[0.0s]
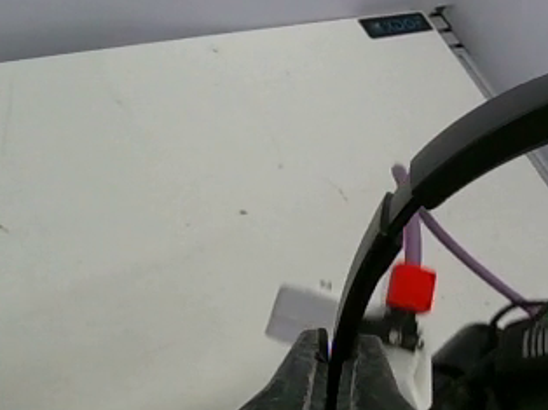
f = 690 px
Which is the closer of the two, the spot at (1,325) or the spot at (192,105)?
spot at (1,325)
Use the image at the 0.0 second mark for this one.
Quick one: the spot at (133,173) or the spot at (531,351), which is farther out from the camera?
spot at (133,173)
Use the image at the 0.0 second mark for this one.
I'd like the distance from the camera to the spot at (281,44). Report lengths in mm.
810
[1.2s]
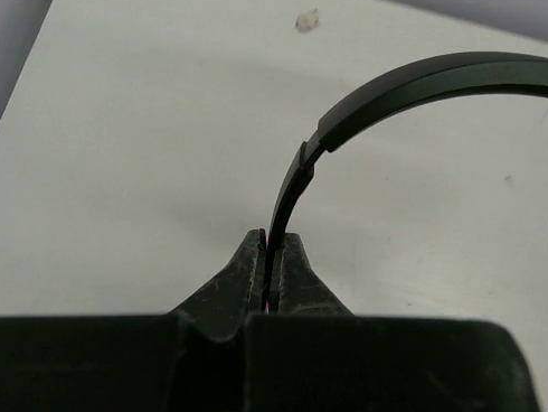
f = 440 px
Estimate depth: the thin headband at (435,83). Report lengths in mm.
105
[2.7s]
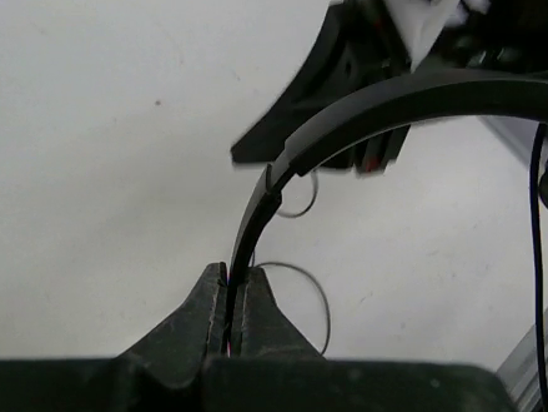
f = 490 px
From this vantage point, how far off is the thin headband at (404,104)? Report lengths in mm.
109
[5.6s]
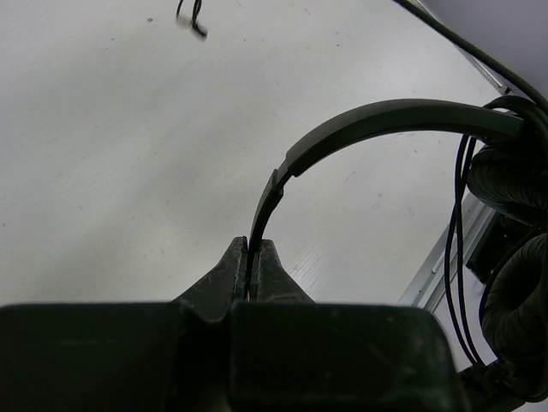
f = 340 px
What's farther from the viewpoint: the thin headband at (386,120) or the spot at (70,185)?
spot at (70,185)
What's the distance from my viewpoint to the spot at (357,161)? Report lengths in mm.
464
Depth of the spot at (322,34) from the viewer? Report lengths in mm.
498
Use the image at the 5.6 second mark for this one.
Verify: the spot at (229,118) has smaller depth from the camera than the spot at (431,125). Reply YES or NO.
NO
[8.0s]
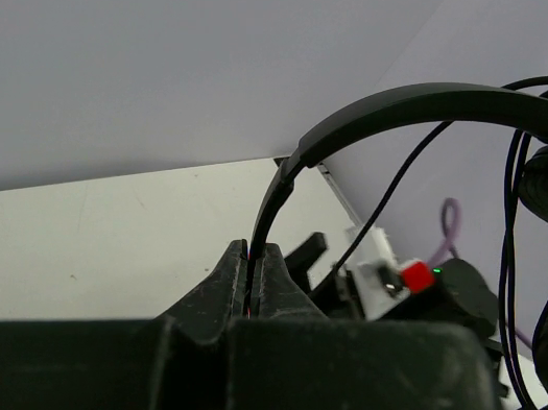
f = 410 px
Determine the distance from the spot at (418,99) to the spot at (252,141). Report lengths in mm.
765
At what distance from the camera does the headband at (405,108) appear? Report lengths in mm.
106
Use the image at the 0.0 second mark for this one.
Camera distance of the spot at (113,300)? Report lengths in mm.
583
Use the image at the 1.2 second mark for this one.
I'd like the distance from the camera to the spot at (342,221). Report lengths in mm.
417
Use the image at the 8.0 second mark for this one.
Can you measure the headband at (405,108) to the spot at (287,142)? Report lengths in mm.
834
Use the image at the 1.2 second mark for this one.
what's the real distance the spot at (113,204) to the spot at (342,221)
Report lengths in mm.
217
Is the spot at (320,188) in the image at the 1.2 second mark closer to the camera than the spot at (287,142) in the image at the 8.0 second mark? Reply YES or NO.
YES
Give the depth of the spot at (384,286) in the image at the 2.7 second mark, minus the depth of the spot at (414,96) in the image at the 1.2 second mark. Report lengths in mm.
450
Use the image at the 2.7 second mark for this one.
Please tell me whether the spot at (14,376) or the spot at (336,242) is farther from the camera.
spot at (336,242)
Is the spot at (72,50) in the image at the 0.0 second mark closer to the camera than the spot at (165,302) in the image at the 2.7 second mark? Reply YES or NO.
NO
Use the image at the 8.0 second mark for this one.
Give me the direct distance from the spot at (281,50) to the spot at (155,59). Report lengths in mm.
216
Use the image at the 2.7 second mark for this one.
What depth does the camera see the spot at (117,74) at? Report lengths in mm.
575
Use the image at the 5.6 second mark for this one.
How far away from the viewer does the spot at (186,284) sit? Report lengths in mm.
364
